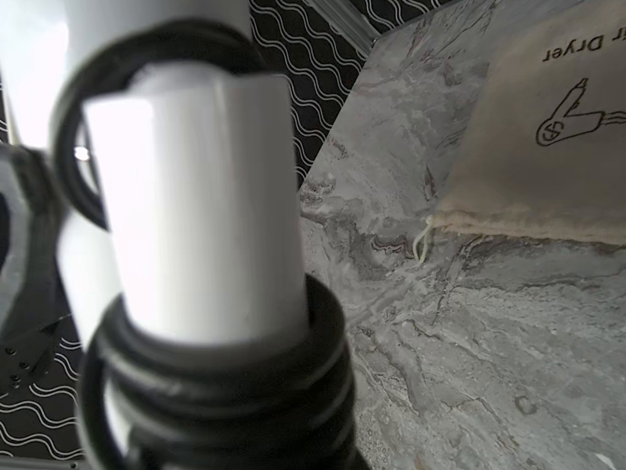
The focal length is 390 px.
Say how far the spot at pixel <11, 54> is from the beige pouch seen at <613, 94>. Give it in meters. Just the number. 0.432
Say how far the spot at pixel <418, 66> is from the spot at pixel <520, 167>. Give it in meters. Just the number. 0.294
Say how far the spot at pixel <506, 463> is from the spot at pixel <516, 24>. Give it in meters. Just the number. 0.449
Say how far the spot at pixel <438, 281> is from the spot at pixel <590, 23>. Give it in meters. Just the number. 0.274
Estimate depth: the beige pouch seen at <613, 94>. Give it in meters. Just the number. 0.364
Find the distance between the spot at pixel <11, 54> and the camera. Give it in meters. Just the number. 0.064
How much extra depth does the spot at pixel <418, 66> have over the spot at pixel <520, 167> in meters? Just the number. 0.229
